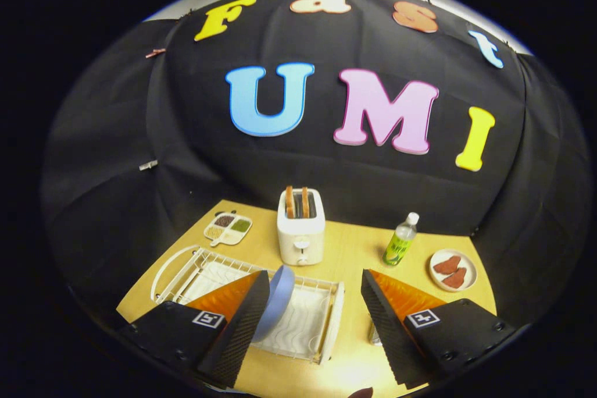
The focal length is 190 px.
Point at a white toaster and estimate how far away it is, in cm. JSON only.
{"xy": [300, 230], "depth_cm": 42.8}
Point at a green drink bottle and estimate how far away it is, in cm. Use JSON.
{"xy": [406, 231], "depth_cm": 44.5}
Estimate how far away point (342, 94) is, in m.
0.534
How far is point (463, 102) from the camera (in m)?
0.472
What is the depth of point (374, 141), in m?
0.607
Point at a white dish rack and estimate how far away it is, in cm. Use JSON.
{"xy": [307, 334], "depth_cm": 30.0}
